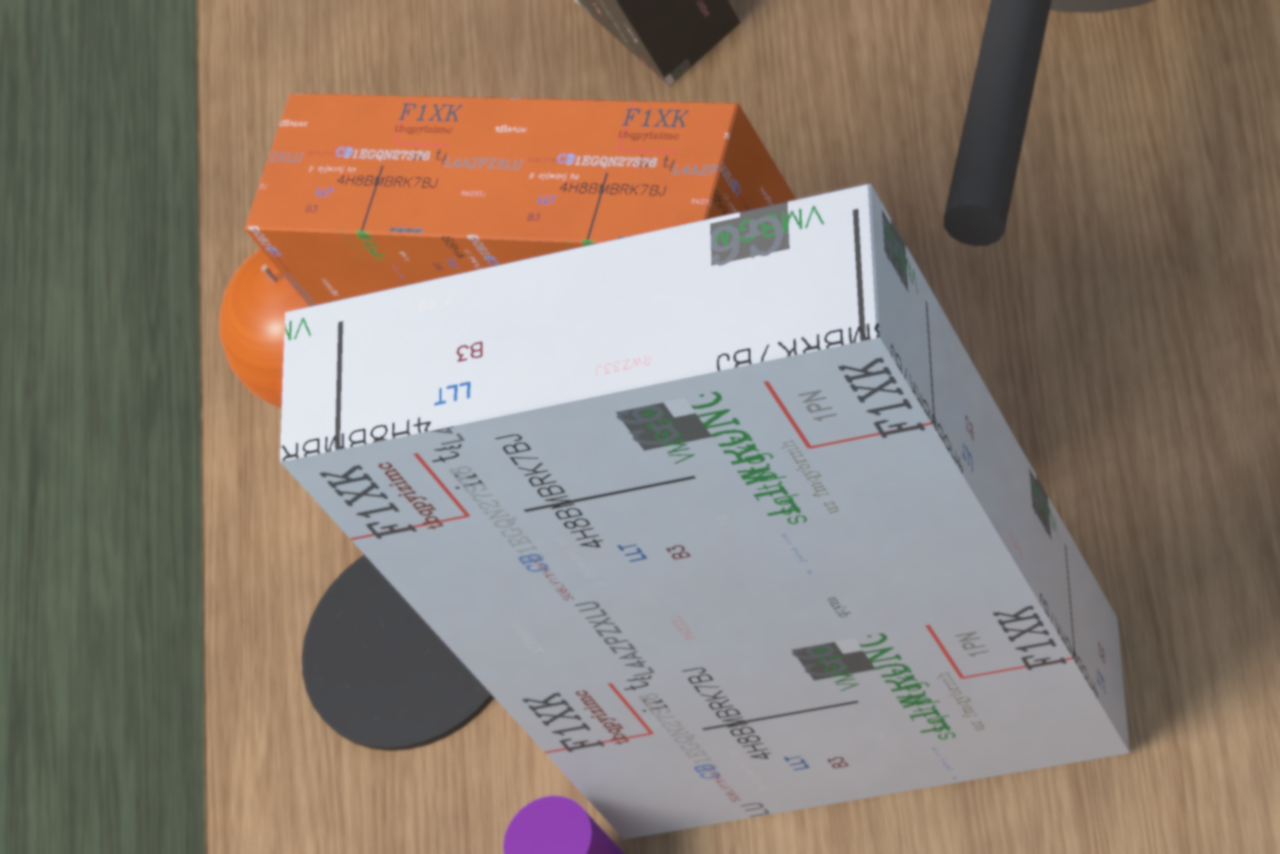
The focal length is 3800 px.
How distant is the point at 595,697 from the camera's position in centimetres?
129.3

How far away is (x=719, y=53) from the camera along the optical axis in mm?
1555

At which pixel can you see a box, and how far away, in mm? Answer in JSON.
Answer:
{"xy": [713, 515], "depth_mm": 1186}

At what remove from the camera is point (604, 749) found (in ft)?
4.357

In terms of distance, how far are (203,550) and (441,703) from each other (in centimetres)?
14.1

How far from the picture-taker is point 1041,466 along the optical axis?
1.408 metres

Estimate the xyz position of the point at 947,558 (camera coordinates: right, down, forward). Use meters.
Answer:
(0.098, 0.042, 1.213)

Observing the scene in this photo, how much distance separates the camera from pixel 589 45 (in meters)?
1.582

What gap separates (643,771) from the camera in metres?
1.344

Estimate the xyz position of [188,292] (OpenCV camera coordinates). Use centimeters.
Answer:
(-30.2, -9.0, 254.2)

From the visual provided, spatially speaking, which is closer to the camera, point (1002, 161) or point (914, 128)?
point (1002, 161)

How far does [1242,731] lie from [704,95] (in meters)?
0.375

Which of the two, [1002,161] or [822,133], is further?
[822,133]

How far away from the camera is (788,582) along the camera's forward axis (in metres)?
1.225

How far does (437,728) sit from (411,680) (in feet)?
0.082

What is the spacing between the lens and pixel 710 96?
1546 millimetres

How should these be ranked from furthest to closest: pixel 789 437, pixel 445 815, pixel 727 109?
pixel 445 815 → pixel 727 109 → pixel 789 437

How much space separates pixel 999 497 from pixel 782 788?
19.1 cm
